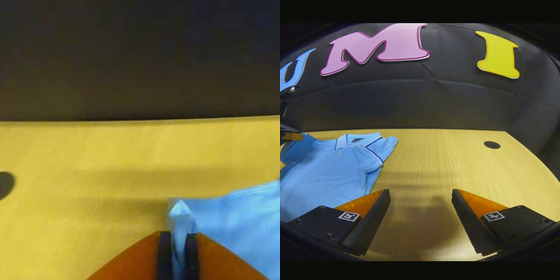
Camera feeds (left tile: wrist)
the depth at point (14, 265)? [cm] 21.4 cm.
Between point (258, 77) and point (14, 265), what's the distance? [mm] 274 mm.
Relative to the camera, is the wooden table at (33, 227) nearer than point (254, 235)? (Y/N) N.
